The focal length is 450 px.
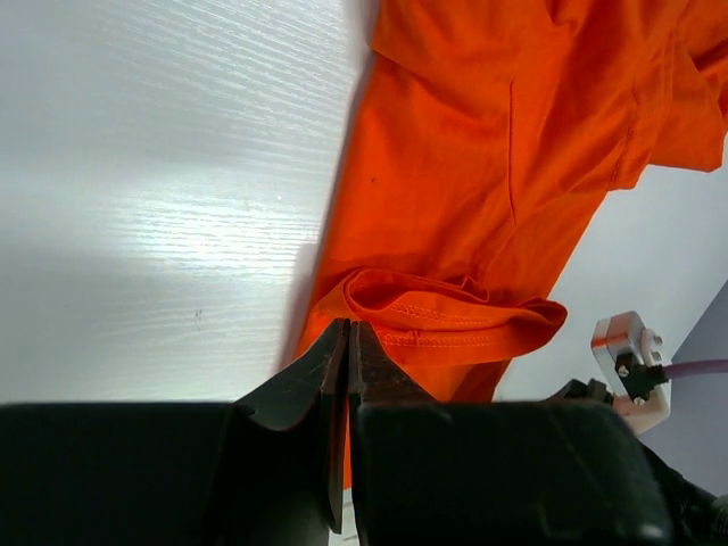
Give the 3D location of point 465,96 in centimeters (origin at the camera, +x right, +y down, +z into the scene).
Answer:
(4.4, -8.2, 19.8)

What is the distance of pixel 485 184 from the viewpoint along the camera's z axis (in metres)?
0.239

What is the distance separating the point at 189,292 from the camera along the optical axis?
195 millimetres

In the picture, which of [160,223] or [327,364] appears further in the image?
[160,223]

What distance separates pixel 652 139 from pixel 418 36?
166 millimetres

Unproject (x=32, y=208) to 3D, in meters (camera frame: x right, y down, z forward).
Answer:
(-0.113, -0.024, 0.149)

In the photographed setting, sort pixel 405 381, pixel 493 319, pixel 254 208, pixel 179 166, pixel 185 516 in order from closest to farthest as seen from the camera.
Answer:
pixel 185 516, pixel 405 381, pixel 179 166, pixel 254 208, pixel 493 319

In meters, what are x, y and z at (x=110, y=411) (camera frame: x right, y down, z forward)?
(-0.020, 0.010, 0.034)

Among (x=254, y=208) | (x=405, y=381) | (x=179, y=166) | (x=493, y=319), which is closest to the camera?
(x=405, y=381)

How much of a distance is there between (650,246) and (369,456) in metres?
0.462

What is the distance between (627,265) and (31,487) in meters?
0.457

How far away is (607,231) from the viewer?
35.5 centimetres

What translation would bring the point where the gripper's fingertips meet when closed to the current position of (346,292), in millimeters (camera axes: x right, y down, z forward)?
(-4, -10, 65)

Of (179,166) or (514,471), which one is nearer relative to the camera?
(514,471)

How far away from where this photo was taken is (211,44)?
0.151 metres

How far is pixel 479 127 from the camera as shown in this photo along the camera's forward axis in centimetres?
21.5

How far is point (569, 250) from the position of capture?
1.063 feet

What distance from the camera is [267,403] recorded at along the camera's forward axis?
0.256 feet

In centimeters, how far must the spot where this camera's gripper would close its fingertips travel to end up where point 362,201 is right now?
8.2

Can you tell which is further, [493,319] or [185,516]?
[493,319]

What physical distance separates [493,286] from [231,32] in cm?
21.4

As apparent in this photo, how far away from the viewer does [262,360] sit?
237mm

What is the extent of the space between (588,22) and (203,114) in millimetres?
189

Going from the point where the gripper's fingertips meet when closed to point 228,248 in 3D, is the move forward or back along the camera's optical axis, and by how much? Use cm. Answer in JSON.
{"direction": "forward", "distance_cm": 4.4}

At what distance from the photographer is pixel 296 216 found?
20.3cm

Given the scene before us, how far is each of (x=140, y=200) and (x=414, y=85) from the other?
11.9 centimetres

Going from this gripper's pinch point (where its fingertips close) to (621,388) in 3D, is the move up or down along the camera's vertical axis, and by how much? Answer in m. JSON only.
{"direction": "down", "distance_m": 0.047}
